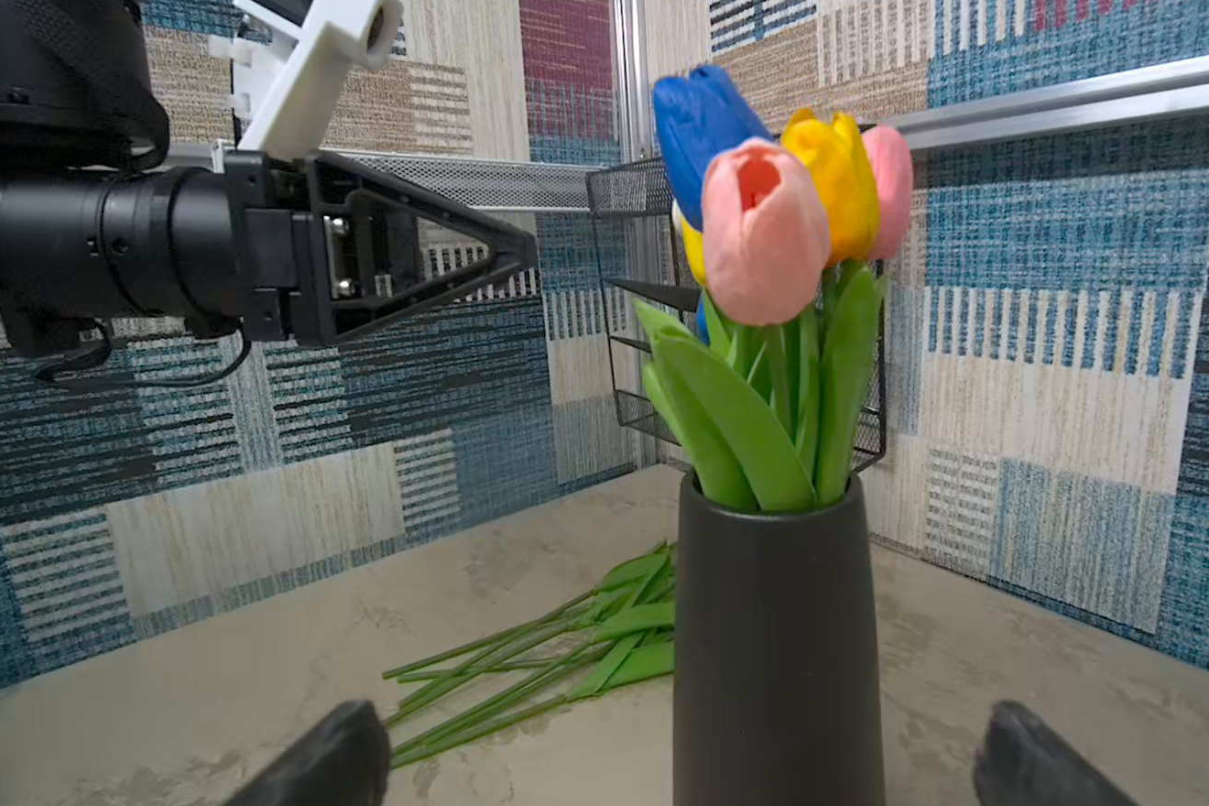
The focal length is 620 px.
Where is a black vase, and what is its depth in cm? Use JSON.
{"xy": [778, 775], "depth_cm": 22.1}
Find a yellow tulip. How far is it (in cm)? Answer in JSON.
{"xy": [828, 145], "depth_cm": 18.0}
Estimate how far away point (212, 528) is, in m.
0.636
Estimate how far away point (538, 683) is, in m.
0.460
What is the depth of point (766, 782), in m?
0.222
